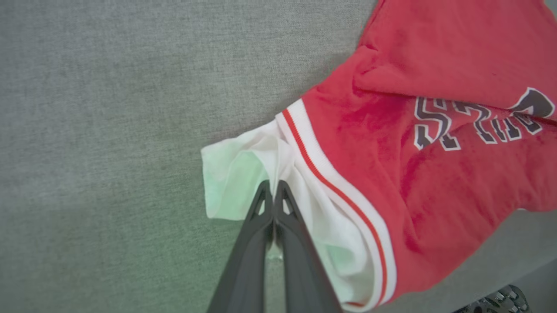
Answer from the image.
**Question:** What distance is point (350,134) from the camera at (centimetres)?
**Answer:** 14.3 cm

**Question:** Please tell me the depth of point (404,16) as seen from the camera. [centimetres]
**Answer:** 16.3 cm

**Question:** From the camera, how far is point (130,179) (centimetres)?
**Answer:** 13.1 cm

**Question:** Could you estimate how far point (79,68) is from the camera (centimetres)?
**Answer:** 13.2 cm

